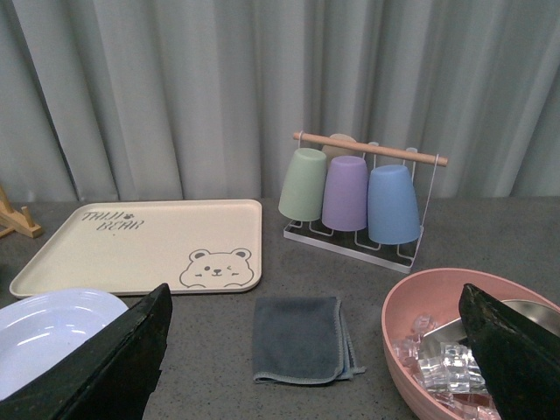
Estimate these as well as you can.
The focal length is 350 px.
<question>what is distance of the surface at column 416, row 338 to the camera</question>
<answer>Estimated at 39.5 centimetres.</answer>
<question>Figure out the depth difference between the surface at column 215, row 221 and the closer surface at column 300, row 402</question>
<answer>Approximately 32.3 centimetres.</answer>
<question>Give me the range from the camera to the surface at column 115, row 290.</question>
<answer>About 52.6 centimetres.</answer>
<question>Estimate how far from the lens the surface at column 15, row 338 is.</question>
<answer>Around 42.5 centimetres.</answer>
